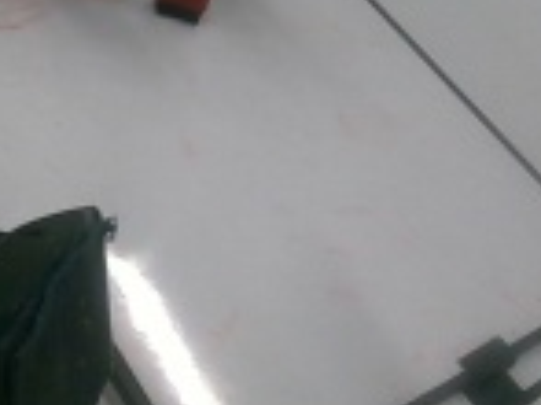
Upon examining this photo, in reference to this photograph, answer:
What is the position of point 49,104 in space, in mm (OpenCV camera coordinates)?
(-59, -26, 216)

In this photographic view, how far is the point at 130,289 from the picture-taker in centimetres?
18.6

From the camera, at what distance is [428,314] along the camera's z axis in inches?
8.20

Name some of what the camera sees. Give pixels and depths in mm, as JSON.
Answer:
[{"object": "small black clip", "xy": [498, 384], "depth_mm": 199}]

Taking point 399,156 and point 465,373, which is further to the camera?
point 399,156

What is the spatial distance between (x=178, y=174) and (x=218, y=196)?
0.012m

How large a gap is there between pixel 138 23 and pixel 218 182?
6.5 centimetres

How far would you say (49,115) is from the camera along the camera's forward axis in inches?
8.40

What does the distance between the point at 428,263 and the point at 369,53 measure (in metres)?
0.091

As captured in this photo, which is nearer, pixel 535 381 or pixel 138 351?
pixel 138 351

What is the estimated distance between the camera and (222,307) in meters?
0.190

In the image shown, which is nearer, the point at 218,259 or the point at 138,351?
the point at 138,351

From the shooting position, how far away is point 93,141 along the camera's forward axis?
212 millimetres

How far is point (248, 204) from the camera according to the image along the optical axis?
0.215 m

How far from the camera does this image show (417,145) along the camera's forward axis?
255 millimetres

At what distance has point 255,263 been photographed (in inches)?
7.96

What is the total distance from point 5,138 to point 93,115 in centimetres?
2.5

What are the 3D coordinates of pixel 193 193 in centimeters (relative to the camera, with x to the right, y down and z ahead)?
(-2.0, -0.2, 21.1)
